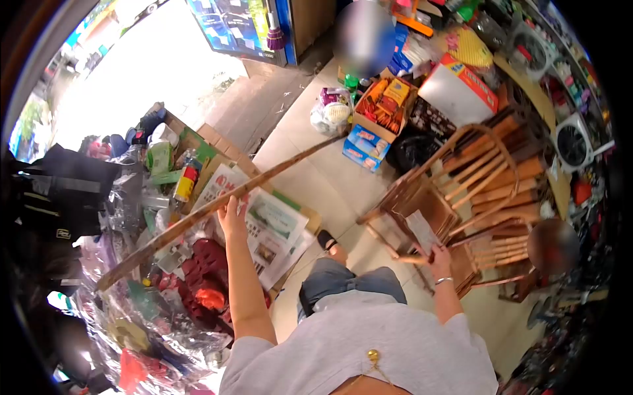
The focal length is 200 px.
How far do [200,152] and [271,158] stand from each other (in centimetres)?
79.8

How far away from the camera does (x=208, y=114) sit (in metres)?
2.01

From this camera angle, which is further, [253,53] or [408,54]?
[253,53]

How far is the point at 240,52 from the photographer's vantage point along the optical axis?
5.097 ft

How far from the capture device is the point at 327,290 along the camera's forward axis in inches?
21.18

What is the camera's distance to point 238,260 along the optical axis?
412 millimetres

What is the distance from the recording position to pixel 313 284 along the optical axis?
0.59 m

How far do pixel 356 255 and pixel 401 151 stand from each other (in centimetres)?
72.7

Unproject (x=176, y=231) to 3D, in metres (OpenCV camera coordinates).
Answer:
(-0.278, 0.066, 0.352)

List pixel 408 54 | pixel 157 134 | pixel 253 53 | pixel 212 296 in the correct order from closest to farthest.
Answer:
pixel 212 296 < pixel 157 134 < pixel 408 54 < pixel 253 53

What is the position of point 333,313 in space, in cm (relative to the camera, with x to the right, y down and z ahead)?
(3.5, 17.6, 27.8)

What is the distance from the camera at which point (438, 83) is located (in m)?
0.79

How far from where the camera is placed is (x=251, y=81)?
1.91m

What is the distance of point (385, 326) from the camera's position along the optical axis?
233 mm

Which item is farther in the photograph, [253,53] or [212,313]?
[253,53]

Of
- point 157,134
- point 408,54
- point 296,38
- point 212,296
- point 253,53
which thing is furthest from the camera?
point 253,53

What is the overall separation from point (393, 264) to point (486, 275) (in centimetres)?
92.3

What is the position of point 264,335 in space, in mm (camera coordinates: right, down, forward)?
(-91, 269, 326)

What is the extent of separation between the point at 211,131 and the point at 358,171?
1.00 meters

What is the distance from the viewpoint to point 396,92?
0.96 meters

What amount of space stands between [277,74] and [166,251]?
1778 millimetres

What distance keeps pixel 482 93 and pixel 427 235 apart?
0.86m
